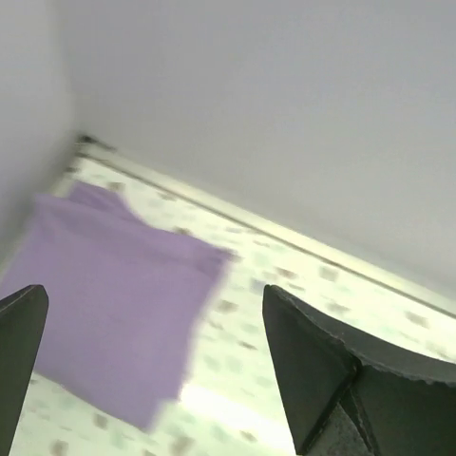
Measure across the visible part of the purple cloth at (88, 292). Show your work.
Physical size ~ 23.8 cm
Edges: (15, 258), (188, 339)
Size in the image = sqrt((188 - 15)**2 + (339 - 258)**2) = 191 px
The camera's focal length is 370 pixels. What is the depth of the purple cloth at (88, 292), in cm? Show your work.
Distance = focal length * physical size / size in the image = 370 * 23.8 / 191 = 46.1 cm
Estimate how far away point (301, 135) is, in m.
0.365
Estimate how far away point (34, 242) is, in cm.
47.6
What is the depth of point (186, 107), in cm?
40.3
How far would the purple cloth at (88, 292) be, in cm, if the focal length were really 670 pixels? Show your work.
Distance = focal length * physical size / size in the image = 670 * 23.8 / 191 = 83.5 cm
